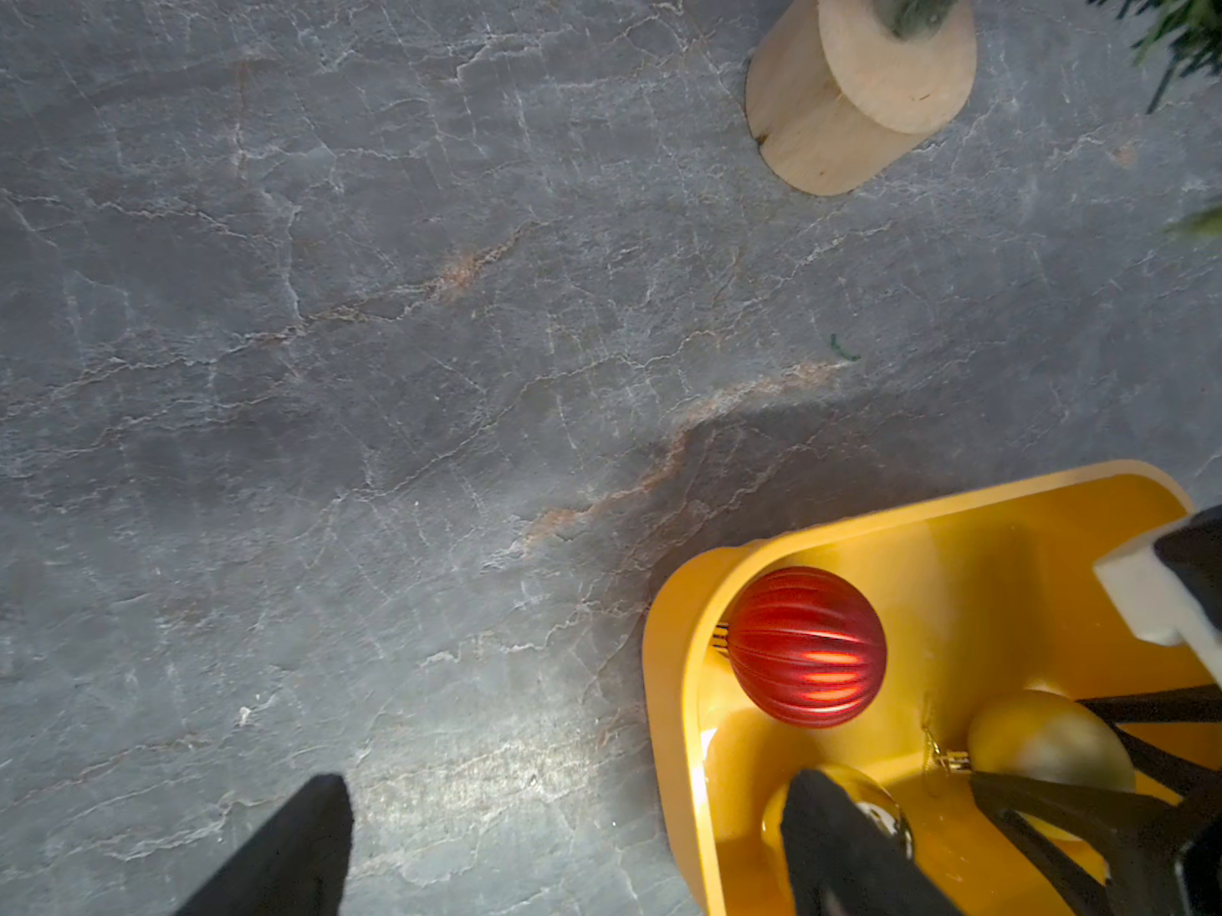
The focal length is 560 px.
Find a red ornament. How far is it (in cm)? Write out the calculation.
Position in the image: (807, 647)
Edge pixels: (726, 647), (885, 647)
Apparent size = 885 - 726 = 159 px
Actual size ≈ 5.4 cm
Depth = focal length × actual size / apparent size = 560 × 5.4 / 159 = 19.0 cm
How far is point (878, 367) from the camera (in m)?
0.27
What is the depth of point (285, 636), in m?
0.21
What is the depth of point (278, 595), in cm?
20.7
